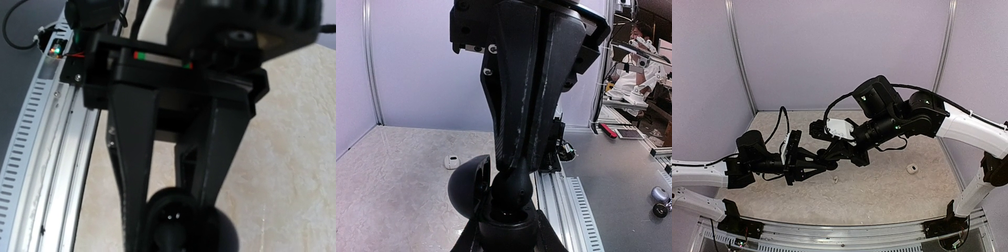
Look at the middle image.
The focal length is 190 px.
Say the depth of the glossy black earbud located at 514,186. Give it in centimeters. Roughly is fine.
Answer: 7 cm, roughly.
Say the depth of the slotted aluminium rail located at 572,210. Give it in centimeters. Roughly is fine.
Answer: It's 39 cm away.
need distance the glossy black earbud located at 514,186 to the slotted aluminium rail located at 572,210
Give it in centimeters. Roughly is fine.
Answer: My estimate is 40 cm.
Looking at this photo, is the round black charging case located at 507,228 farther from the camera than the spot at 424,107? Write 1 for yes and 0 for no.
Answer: 0
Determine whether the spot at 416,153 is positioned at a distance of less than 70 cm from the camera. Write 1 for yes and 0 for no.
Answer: 1
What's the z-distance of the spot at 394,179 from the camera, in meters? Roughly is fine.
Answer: I'd estimate 0.45 m.
